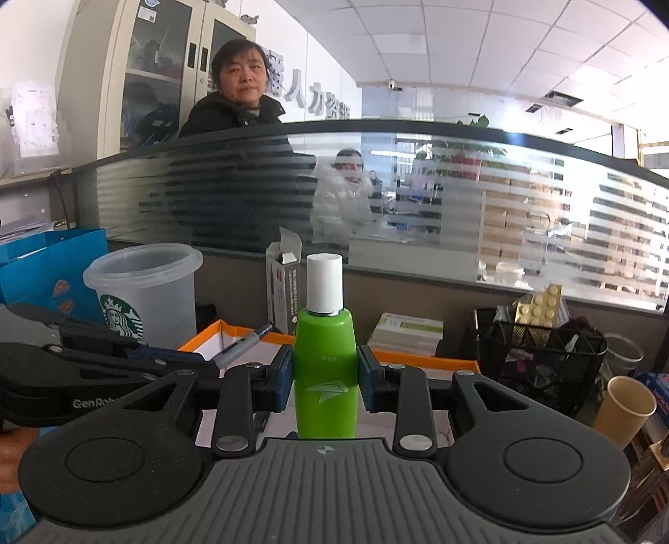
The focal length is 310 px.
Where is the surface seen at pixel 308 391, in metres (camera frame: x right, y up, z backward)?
(-0.006, -0.048, -0.127)

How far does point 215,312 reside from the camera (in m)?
0.579

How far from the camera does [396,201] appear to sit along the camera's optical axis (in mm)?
416

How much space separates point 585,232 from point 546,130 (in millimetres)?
5081

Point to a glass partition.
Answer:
(376, 196)

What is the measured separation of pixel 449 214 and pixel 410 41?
3363 mm

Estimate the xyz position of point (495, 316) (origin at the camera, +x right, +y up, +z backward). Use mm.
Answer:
(227, -50, -364)

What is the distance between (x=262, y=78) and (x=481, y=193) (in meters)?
0.726

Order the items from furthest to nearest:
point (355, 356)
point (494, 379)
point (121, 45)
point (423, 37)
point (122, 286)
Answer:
point (423, 37) → point (121, 45) → point (494, 379) → point (122, 286) → point (355, 356)

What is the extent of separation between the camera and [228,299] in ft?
1.854

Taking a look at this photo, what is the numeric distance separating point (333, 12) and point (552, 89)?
3.109 meters

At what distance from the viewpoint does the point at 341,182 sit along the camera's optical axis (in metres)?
0.437

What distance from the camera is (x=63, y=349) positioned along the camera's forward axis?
11.6cm

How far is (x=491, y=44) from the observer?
2.183 m

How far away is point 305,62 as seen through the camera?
2.565 metres

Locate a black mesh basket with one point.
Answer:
(539, 355)

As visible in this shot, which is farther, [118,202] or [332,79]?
[332,79]

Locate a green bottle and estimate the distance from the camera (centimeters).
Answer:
[325,368], 12.4 centimeters

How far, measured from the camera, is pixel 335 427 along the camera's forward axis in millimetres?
128

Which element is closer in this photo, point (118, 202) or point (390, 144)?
point (390, 144)

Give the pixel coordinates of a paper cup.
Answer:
[623, 410]
